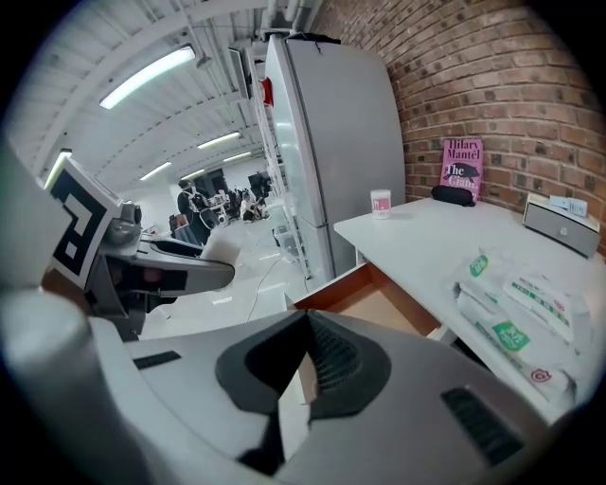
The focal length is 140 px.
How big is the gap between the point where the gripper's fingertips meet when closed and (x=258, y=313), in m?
1.192

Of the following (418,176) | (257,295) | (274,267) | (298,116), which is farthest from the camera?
(274,267)

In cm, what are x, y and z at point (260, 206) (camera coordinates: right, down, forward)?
(-127.8, -96.4, 386.0)

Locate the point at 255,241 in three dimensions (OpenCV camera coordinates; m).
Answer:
(-0.956, -0.003, 2.584)

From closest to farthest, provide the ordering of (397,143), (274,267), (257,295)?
(397,143), (257,295), (274,267)

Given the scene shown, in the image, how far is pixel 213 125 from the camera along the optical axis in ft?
8.493

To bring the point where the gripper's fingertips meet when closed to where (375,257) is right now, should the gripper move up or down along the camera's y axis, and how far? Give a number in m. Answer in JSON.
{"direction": "up", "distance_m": 0.025}

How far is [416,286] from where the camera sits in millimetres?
157

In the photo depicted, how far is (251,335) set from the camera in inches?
2.62

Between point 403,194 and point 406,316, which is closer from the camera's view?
point 406,316

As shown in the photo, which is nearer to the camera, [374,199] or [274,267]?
[374,199]

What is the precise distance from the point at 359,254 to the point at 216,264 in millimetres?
400

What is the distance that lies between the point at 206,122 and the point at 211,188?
1.780 m

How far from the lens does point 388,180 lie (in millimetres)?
604

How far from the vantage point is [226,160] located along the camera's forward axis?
344.0 centimetres

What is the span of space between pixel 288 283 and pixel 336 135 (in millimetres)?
1235

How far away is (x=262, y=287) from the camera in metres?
1.380

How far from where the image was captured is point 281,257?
1.834 m

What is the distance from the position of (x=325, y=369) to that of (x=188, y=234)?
339.4 cm

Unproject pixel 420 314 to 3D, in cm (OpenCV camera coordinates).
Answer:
(24.7, 15.7, 24.1)

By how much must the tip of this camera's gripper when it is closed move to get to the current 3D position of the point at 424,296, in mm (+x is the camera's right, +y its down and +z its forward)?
(154, 15, 35)

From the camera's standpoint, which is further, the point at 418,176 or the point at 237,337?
the point at 418,176

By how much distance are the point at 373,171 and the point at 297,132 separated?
0.364 m

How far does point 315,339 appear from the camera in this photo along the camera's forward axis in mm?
90

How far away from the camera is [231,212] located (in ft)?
12.830

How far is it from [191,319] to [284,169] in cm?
161.5

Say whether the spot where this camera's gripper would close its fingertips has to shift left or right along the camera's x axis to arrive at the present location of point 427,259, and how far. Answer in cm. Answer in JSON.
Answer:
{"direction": "right", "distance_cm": 20.6}
